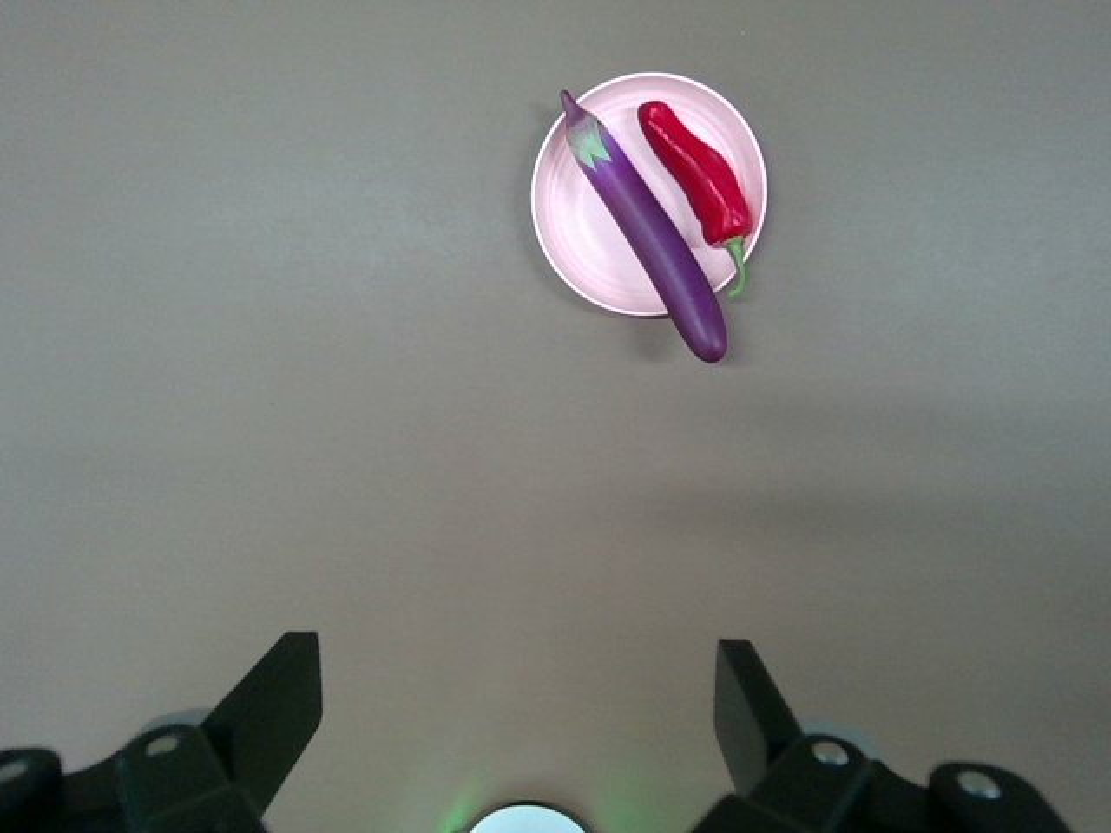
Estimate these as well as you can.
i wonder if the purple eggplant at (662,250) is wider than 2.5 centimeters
yes

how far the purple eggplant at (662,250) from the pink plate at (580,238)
Just about 8.9 centimeters.

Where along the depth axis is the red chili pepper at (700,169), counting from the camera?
About 54.7 centimeters.

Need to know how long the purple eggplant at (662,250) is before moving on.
Probably 25.2 centimeters.

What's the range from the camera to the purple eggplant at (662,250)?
Somewhere near 53.8 centimeters.

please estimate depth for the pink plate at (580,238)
Roughly 59.5 centimeters from the viewpoint.

